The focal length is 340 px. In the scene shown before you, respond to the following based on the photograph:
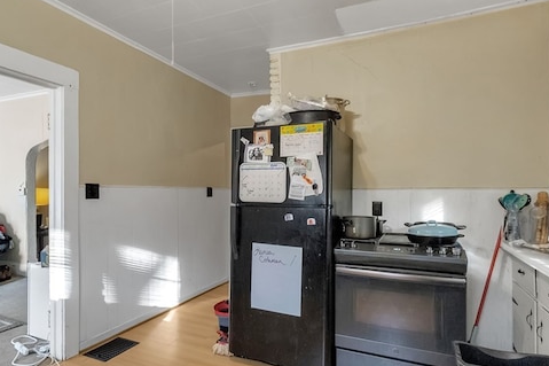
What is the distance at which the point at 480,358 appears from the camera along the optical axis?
5.35 feet

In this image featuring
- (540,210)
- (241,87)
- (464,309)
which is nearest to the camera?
(464,309)

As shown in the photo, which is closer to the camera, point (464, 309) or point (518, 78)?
point (464, 309)

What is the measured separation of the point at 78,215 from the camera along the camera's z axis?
2430mm

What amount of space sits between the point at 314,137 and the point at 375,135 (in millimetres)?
824

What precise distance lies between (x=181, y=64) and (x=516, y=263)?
3353mm

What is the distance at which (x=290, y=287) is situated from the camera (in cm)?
222

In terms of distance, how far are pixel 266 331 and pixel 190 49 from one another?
100.0 inches

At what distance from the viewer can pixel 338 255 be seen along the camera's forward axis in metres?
2.17

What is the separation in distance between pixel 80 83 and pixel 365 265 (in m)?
2.42

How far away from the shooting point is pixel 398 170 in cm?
276

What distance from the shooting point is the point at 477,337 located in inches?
98.6

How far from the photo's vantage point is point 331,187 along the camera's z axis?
220 cm

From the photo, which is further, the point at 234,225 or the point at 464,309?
the point at 234,225

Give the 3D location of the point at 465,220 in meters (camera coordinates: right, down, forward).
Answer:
(1.40, 0.28, 2.58)

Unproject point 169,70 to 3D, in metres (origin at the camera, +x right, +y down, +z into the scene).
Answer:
(-1.09, -1.14, 3.44)

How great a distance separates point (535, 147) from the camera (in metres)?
2.47

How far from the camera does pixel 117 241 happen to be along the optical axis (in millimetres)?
2766

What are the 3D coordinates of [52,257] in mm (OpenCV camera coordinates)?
(-1619, 541, 2317)

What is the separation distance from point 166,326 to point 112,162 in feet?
5.07

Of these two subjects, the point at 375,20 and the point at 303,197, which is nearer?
the point at 303,197

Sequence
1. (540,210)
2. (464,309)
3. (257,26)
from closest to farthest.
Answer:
(464,309) < (540,210) < (257,26)

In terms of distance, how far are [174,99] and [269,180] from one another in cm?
180
